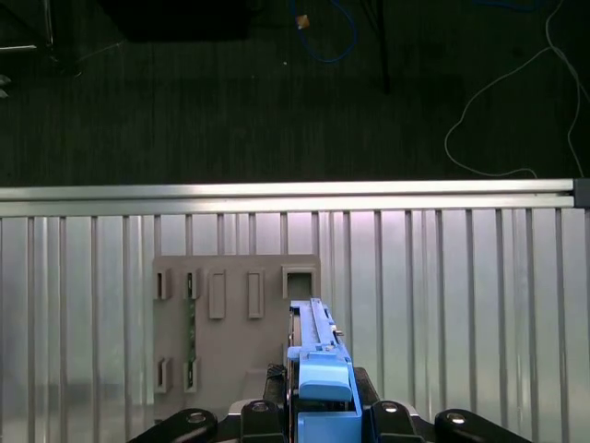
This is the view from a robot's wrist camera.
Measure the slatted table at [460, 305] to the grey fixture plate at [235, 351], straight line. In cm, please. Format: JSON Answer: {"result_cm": 29.1}
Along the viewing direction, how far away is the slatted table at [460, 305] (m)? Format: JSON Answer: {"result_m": 0.467}
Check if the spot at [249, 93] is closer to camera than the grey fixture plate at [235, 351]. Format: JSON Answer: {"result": false}
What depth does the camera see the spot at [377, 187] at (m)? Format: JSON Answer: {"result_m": 0.463}
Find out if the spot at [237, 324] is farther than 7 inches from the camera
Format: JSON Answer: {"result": true}
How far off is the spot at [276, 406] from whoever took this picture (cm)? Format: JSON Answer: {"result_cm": 10.8}
